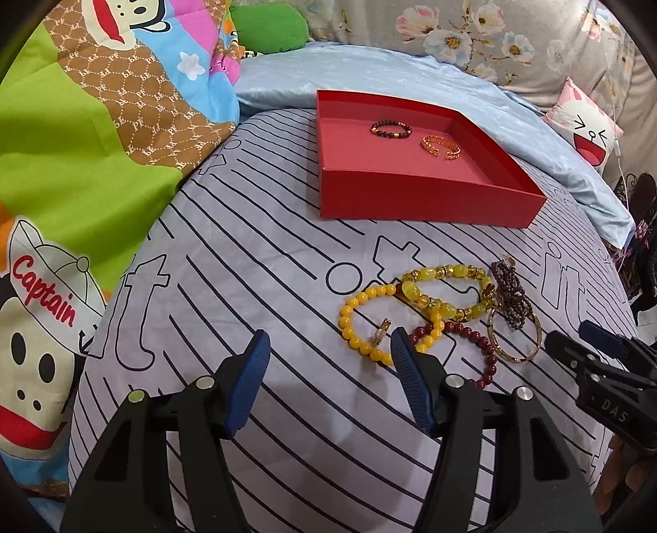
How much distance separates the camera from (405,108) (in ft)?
1.070

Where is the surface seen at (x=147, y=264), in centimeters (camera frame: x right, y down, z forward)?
(-14.7, -0.2, 16.8)

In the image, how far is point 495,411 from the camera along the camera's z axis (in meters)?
0.060

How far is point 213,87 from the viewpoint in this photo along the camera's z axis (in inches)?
12.30

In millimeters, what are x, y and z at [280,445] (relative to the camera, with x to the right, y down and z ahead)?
(-26, 96, 110)

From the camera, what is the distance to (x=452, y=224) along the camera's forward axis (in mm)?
214

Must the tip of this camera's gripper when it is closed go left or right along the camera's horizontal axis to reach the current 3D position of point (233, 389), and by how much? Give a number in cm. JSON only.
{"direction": "left", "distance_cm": 3.2}

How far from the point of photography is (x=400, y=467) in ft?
0.340

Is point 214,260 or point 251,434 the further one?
point 214,260

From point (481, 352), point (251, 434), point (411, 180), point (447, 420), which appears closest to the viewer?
point (447, 420)

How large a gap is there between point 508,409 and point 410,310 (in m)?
0.106

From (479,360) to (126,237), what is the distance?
310 millimetres

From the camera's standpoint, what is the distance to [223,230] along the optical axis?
7.60 inches

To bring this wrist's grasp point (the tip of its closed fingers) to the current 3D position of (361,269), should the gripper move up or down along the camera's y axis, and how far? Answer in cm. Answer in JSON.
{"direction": "up", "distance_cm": 3.3}

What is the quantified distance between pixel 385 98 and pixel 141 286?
386mm

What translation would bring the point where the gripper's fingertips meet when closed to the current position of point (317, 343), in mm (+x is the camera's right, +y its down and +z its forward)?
(-7, 11, 16)

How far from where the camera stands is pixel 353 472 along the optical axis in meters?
0.102

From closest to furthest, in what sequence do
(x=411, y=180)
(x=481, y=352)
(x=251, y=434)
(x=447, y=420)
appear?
(x=447, y=420)
(x=251, y=434)
(x=481, y=352)
(x=411, y=180)

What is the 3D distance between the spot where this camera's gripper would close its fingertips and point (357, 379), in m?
0.035

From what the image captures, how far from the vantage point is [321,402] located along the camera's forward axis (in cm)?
12.6

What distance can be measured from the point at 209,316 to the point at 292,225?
97 mm

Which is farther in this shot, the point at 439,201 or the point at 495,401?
the point at 439,201

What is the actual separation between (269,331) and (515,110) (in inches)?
39.83

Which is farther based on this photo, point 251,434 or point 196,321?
point 196,321

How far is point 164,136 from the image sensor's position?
23.5 cm

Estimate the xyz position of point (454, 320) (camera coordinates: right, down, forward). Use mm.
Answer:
(89, 38, 159)

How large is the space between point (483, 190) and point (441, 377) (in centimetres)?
17.2
